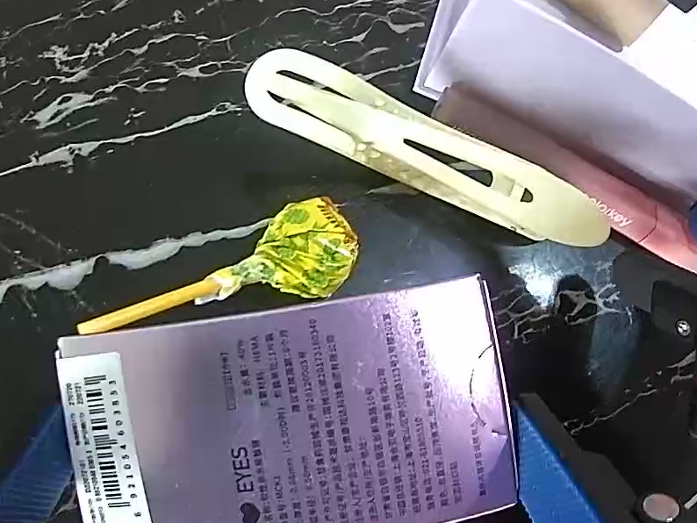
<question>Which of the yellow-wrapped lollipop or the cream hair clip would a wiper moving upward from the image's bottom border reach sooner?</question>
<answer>the yellow-wrapped lollipop</answer>
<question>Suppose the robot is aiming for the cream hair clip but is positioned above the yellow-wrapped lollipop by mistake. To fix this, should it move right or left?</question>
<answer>right</answer>
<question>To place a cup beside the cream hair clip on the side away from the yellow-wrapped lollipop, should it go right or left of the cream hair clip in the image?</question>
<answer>right</answer>
